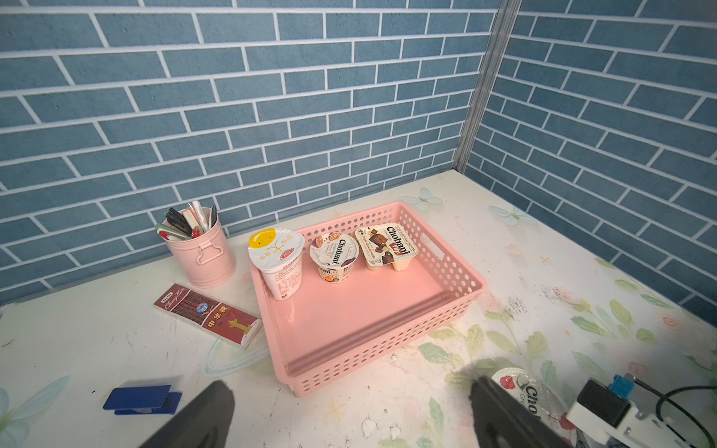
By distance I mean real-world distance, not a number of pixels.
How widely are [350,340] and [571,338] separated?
1.246 feet

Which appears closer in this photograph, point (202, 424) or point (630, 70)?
point (202, 424)

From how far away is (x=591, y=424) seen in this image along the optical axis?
0.782 ft

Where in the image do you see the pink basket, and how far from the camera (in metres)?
(369, 349), 0.351 metres

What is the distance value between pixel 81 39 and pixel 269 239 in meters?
0.357

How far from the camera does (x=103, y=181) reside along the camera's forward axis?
0.446 meters

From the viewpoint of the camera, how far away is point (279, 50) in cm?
45.5

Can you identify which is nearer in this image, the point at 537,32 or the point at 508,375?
the point at 508,375

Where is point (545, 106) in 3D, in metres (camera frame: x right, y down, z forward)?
(0.479, -0.307, 0.612)

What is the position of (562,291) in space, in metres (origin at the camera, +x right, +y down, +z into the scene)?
(0.423, 0.095, 0.499)

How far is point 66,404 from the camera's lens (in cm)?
34.6

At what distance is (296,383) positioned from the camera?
30.8 centimetres

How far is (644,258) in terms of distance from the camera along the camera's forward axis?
0.539 m

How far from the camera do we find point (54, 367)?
380 millimetres

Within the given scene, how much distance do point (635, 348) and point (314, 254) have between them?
22.43 inches

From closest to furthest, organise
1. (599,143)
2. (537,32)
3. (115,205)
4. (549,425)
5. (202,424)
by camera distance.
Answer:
(202,424), (549,425), (115,205), (599,143), (537,32)

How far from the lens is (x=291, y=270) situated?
1.413ft

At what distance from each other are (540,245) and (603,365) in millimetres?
268
